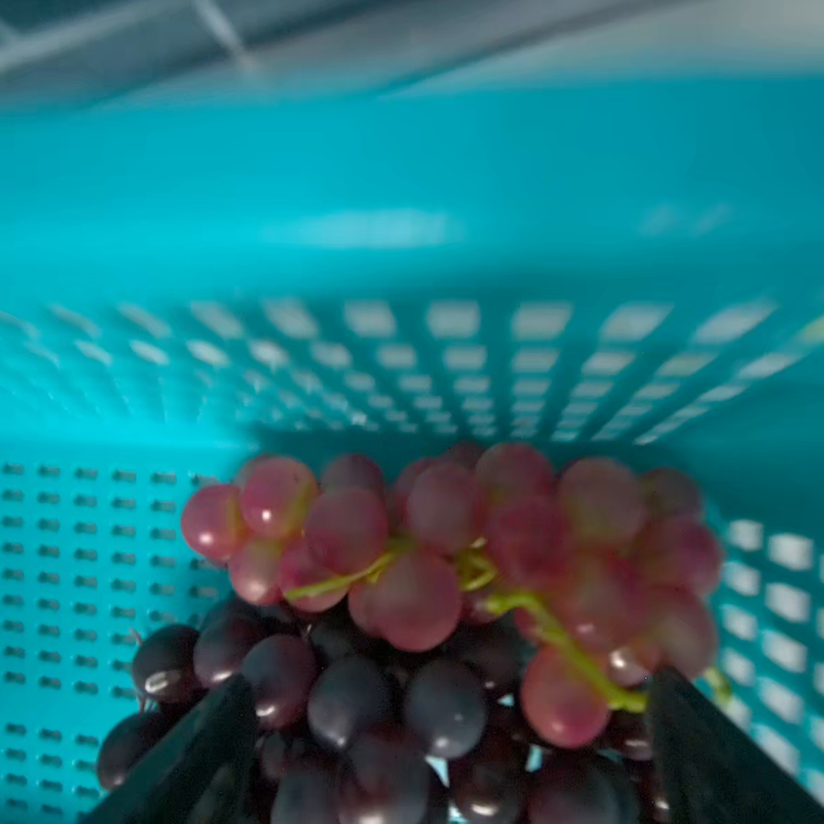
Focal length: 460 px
sideways move to the teal basket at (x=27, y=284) (m; use signs: + is right): -0.053
